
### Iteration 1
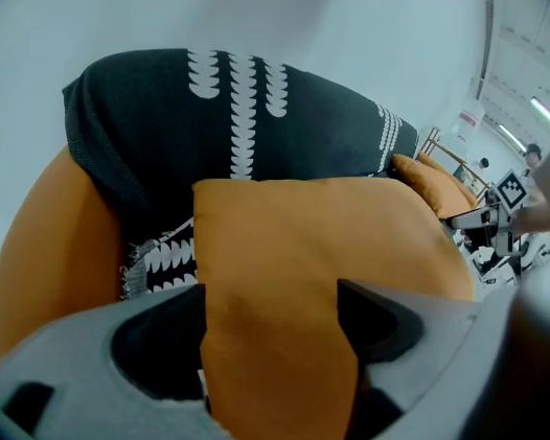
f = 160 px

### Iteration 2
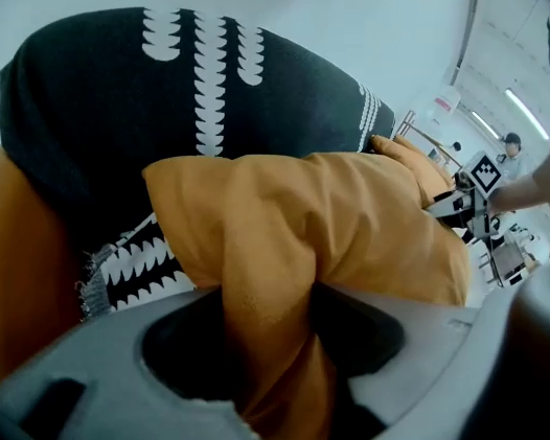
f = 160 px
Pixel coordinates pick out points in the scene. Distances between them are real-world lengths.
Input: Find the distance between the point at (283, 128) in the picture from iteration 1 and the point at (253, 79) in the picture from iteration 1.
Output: 10.8 cm
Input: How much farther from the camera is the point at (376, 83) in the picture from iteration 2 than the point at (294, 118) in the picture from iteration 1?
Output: 22.3 cm
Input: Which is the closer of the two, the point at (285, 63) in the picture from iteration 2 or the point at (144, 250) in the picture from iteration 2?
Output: the point at (144, 250) in the picture from iteration 2
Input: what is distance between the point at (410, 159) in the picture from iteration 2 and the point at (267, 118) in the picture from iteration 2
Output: 70.3 cm
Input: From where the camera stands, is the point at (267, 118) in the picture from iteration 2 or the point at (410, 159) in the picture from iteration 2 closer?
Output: the point at (267, 118) in the picture from iteration 2
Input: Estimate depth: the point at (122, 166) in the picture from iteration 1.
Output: 15.6 cm
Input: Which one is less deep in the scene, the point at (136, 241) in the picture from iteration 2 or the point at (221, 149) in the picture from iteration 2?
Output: the point at (136, 241) in the picture from iteration 2
